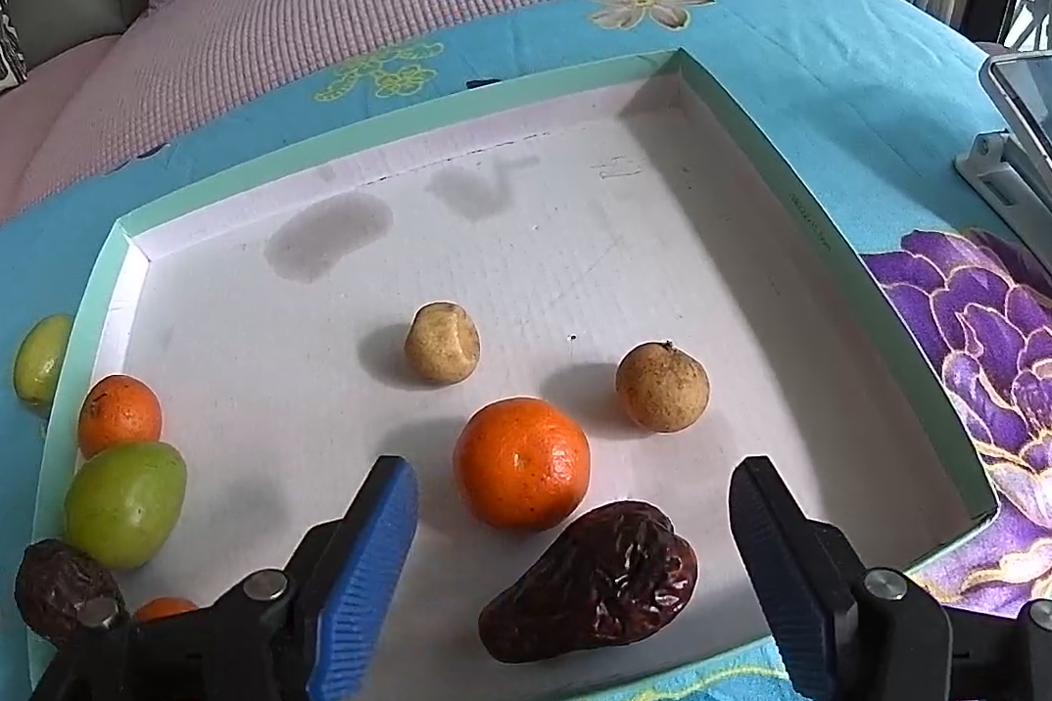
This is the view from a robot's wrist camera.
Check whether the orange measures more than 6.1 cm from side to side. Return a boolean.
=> false
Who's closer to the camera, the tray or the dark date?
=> the dark date
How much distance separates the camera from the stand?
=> about 20.9 cm
